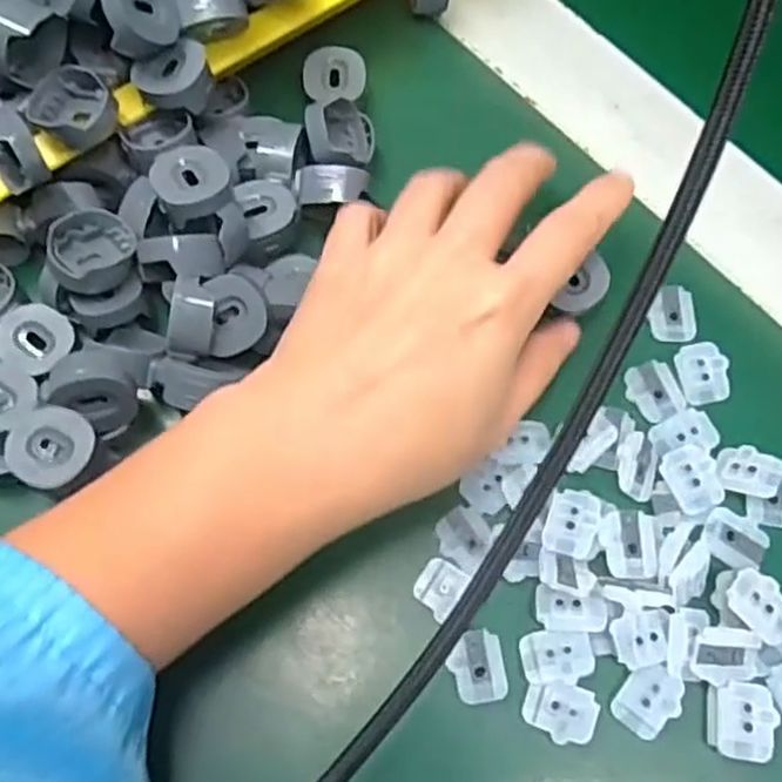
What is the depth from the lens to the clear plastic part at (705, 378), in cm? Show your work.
Edges: (701, 342), (701, 406)
Real size across the line of sight ≈ 2.3 cm
Size in the image = 406 - 342 = 64 px
Focal length ≈ 820 px
Distance = focal length · real size / size in the image = 820 · 2.3 / 64 = 29.5 cm
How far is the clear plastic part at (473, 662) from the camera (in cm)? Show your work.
Edges: (477, 629), (476, 705)
Real size across the line of sight ≈ 2.4 cm
Size in the image = √((477 - 476)² + (705 - 629)²) = 76 px
Distance = focal length · real size / size in the image = 820 · 2.4 / 76 = 25.9 cm
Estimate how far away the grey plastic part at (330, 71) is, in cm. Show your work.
Edges: (301, 74), (366, 74)
Real size across the line of sight ≈ 2.6 cm
Size in the image = 366 - 301 = 65 px
Distance = focal length · real size / size in the image = 820 · 2.6 / 65 = 32.8 cm
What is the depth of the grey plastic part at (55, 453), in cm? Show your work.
Edges: (3, 448), (95, 448)
Real size across the line of sight ≈ 2.8 cm
Size in the image = 95 - 3 = 92 px
Distance = focal length · real size / size in the image = 820 · 2.8 / 92 = 25.0 cm
